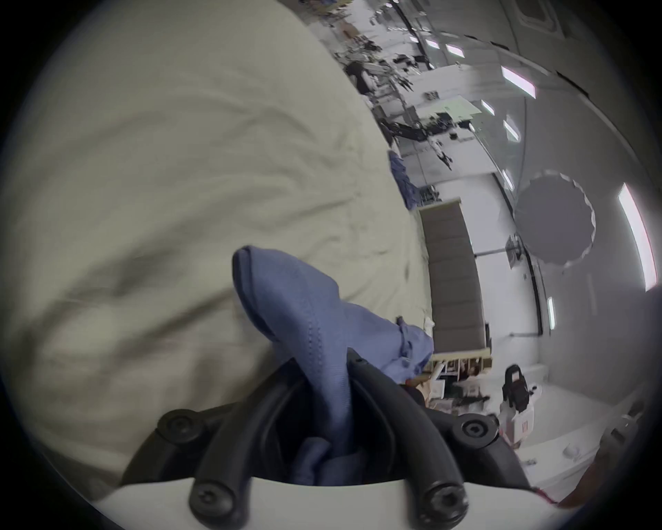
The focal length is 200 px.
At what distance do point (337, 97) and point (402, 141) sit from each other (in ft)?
13.004

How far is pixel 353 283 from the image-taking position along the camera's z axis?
28.5cm

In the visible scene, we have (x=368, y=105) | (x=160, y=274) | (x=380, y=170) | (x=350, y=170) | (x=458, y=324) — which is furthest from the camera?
(x=368, y=105)

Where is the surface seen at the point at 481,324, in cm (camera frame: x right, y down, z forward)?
(94.2, 36.4, 95.3)

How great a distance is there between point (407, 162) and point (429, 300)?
10.006 ft

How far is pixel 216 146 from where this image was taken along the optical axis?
12.2cm

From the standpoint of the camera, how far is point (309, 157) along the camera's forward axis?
0.233 m

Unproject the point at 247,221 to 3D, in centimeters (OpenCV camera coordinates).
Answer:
(-6.7, -3.5, 14.5)

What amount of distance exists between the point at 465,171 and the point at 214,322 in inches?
134.67

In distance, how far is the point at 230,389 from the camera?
10.8cm

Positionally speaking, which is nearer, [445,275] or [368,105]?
[445,275]

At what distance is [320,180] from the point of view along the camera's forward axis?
24.9 centimetres

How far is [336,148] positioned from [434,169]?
323.1cm

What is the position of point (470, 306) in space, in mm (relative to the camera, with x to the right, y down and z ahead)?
(888, 258, 1032)

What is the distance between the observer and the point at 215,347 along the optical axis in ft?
0.354

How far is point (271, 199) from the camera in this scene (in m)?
0.170

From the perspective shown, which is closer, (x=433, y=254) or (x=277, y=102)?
(x=277, y=102)

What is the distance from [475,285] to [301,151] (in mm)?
1315

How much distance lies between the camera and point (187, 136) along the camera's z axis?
99 millimetres

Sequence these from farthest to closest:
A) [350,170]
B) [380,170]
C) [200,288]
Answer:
1. [380,170]
2. [350,170]
3. [200,288]

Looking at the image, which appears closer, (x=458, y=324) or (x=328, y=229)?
(x=328, y=229)

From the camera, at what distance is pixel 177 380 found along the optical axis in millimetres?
81

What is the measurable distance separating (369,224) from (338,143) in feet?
0.562
